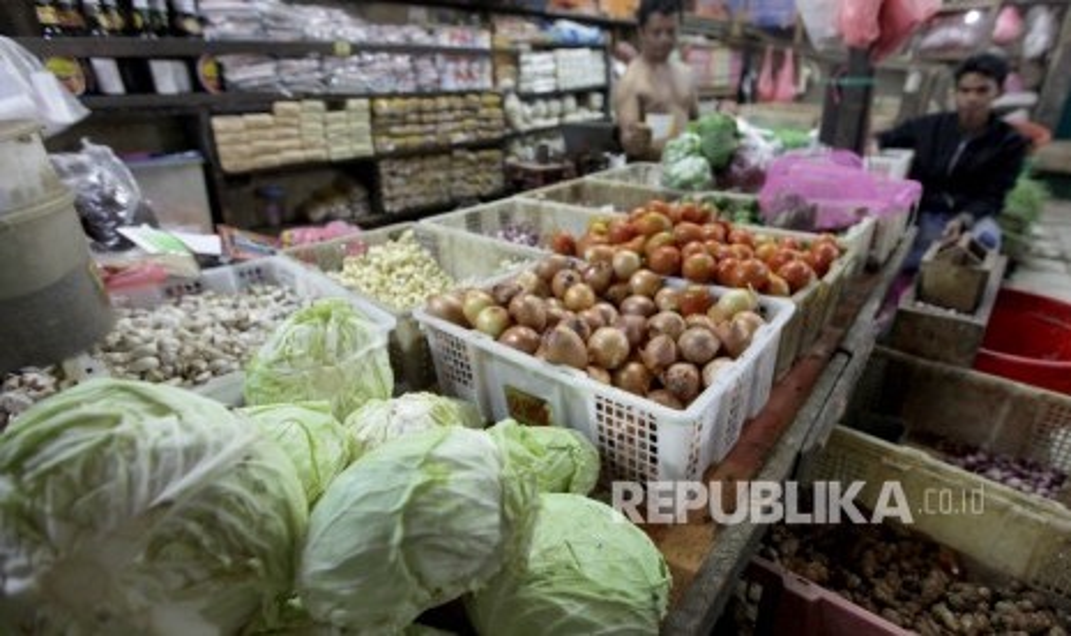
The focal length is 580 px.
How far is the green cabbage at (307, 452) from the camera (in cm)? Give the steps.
Edge pixels: (238, 408), (313, 505)
Physical span ≈ 19.5 cm
Apparent span = √((313 - 238)² + (505 - 408)²) = 123 px
Distance from the camera = focal length × physical span / apparent span = 580 × 19.5 / 123 = 92.0 cm
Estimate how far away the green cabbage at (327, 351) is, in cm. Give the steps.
Edge pixels: (245, 369), (392, 370)
Physical span ≈ 31.1 cm
Apparent span = √((392 - 245)² + (370 - 369)²) = 147 px
Distance from the camera = focal length × physical span / apparent span = 580 × 31.1 / 147 = 122.7 cm
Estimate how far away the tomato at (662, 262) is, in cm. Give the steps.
Edge pixels: (647, 260), (681, 260)
Physical span ≈ 10.0 cm
Apparent span = 681 - 647 = 34 px
Distance from the camera = focal length × physical span / apparent span = 580 × 10.0 / 34 = 170.6 cm
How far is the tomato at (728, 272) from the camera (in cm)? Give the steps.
Edge pixels: (729, 256), (729, 286)
Physical span ≈ 8.6 cm
Apparent span = 286 - 256 = 30 px
Distance from the camera = focal length × physical span / apparent span = 580 × 8.6 / 30 = 166.3 cm
